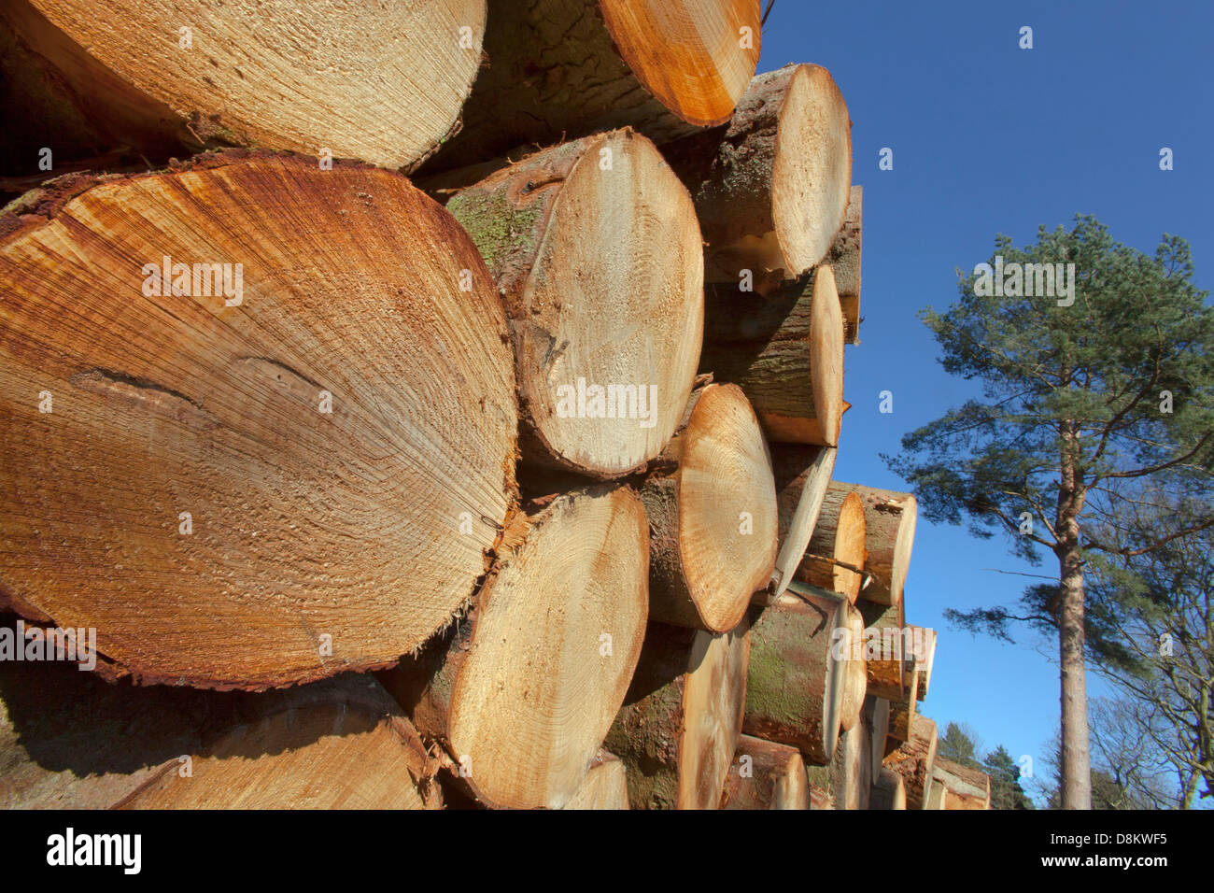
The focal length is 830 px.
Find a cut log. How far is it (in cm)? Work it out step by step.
Position in the image: (594, 298)
Edge pixels: (574, 142), (615, 475)
Size in the image = sqrt((615 - 574)^2 + (475 - 142)^2) = 336 px
Actual size: about 40.0 cm
Distance = focal length * actual size / size in the image = 830 * 40.0 / 336 = 98.8 cm
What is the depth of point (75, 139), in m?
0.793
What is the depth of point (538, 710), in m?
0.997
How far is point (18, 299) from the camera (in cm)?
71.3
